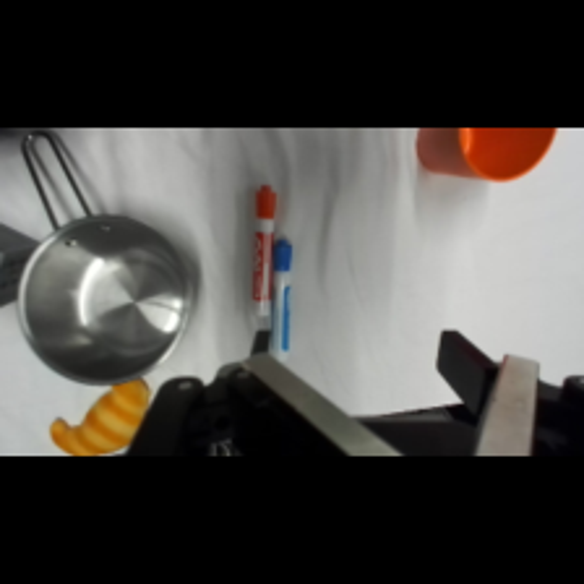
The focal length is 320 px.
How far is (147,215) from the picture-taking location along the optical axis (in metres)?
0.282

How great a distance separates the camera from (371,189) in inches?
11.93

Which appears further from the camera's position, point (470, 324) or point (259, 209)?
point (470, 324)

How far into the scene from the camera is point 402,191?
1.009ft

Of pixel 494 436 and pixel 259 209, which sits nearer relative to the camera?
pixel 494 436

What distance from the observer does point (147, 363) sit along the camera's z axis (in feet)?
0.927

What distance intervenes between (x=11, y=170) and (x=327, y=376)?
34.4 cm

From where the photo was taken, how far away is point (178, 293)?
11.64 inches

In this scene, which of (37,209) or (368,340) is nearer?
(37,209)

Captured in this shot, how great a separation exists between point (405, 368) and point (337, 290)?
0.416ft

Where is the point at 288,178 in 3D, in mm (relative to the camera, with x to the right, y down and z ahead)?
(-5, -108, 290)

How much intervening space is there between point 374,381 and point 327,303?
0.111 metres

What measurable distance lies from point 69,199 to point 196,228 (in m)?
0.108

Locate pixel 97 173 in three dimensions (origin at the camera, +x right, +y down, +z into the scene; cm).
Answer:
(-16.6, -10.4, 26.8)

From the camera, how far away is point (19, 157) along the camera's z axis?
25.8 centimetres

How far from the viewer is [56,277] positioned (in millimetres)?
263

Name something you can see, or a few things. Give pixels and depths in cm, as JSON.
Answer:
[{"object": "orange-yellow fruit", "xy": [97, 421], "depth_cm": 31.2}, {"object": "orange cup", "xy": [486, 149], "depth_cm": 27.8}, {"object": "white table", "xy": [366, 222], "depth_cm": 31.2}, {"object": "steel pot", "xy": [105, 298], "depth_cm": 28.9}, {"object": "red pen", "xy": [264, 254], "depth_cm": 29.4}, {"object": "blue pen", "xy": [282, 295], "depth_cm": 30.6}]

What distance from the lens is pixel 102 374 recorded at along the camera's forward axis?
26.9cm
